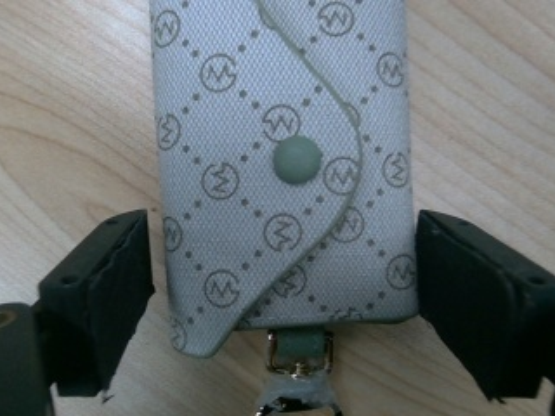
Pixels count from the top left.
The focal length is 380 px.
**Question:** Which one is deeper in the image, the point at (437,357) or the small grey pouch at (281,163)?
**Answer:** the point at (437,357)

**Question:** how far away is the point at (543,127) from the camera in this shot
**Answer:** 11.4 centimeters

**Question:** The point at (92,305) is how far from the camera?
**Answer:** 6.1 centimeters

